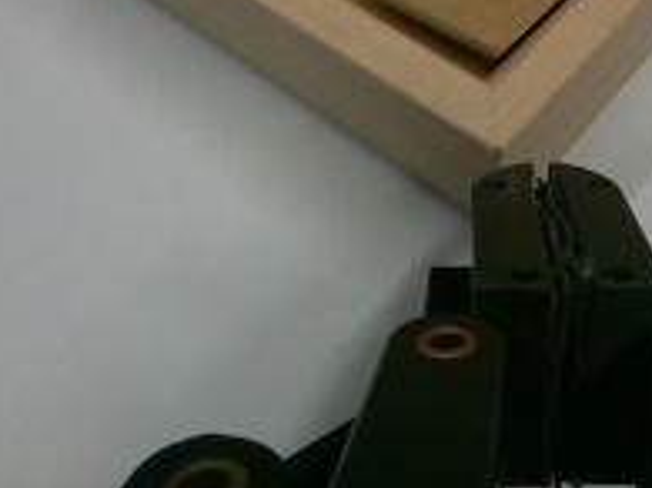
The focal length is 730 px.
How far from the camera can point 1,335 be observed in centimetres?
14.1

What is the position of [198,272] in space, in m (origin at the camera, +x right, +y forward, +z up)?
(-0.022, 0.138, -0.005)

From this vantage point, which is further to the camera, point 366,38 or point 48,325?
point 48,325

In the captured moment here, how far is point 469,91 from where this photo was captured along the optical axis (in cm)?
10.5

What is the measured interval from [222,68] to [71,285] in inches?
2.09

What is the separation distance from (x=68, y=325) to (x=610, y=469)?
9.8 cm

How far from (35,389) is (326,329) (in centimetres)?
4.9

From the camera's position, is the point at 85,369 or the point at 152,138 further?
the point at 152,138

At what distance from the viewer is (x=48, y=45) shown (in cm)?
17.2

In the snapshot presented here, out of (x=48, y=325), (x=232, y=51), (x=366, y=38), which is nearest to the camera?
(x=366, y=38)

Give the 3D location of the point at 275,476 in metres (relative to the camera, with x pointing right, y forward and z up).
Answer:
(-0.004, 0.061, -0.018)

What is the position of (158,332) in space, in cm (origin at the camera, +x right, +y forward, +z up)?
(-2.8, 13.4, -1.5)

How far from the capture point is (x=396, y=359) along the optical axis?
6.9 centimetres

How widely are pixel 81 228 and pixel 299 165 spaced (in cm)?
4.2

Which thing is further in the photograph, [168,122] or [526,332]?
[168,122]

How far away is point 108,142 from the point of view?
156mm

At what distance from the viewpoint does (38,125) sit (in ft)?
0.53

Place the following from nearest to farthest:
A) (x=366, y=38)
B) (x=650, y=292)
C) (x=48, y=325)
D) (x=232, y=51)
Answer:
(x=650, y=292), (x=366, y=38), (x=48, y=325), (x=232, y=51)

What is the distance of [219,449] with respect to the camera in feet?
0.21

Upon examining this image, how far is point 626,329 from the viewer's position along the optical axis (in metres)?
0.07

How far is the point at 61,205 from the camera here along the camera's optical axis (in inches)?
5.95
